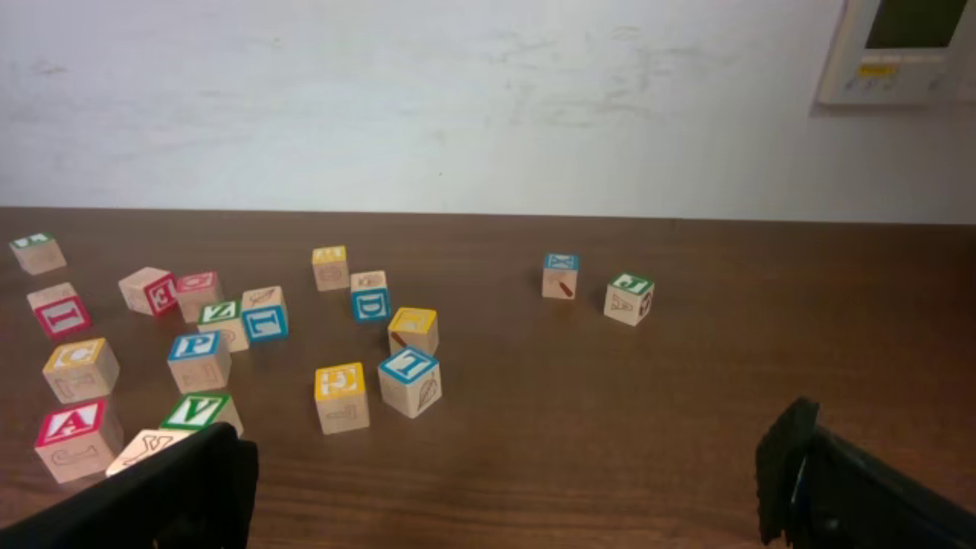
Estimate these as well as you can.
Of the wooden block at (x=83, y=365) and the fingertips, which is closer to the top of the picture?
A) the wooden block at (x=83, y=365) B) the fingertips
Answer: A
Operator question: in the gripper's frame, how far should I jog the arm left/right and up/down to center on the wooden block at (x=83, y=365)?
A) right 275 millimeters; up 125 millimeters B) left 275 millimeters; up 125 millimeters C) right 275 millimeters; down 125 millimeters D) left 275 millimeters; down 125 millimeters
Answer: D
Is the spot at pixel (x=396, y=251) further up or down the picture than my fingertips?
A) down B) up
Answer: B
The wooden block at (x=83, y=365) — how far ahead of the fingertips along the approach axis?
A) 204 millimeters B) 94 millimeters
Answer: A
